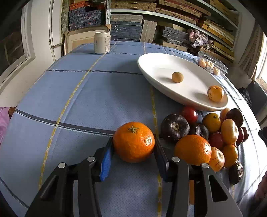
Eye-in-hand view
Q1. How far into the scene is the speckled yellow fruit at (215, 93), counting from the camera (mm)? Roughly is fine. Leave out the unit.
A1. 176

Q2. I'm trying to figure out how much farther back the point at (96, 101) is than the large orange at (133, 142). Any idea (mm)? Roughly is fine. Leave out the unit.
A2. 74

Q3. Note to self: check how much farther the white oval bowl at (155, 66) is from the camera than the small tan fruit at (177, 77). I need it in mm. Roughly is fine. Leave out the unit.
A3. 53

Q4. Need depth of the point at (197, 39) from the camera. I need it in mm. Roughly is fine. Leave out the unit.
A4. 834

Q5. The speckled yellow fruit at (215, 93) to the small tan fruit at (177, 77), how far (mm)? Roughly is fine. Leave out the unit.
A5. 99

Q6. Depth-wise, the point at (97, 78) or the point at (206, 184): which comes first?
A6. point at (206, 184)

